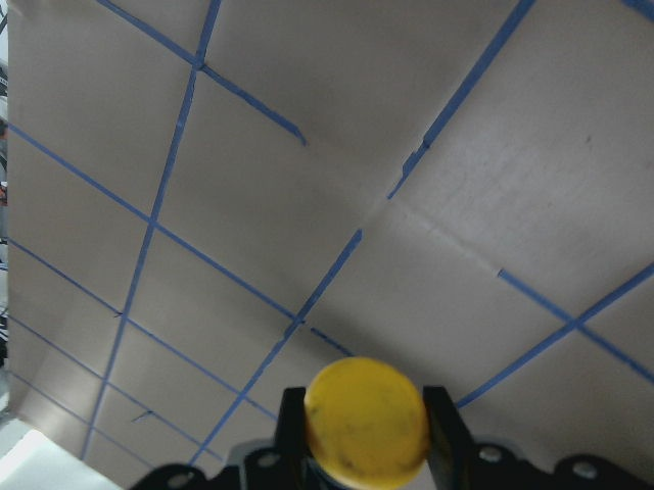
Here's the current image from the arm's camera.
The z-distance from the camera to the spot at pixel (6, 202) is 78.9 centimetres.
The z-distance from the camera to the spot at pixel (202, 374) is 81.7 centimetres.
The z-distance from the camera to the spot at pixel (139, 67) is 52.1 centimetres.
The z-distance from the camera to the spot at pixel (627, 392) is 52.7 centimetres.
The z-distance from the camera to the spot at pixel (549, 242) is 46.4 centimetres.
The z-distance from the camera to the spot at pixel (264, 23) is 44.5 centimetres.
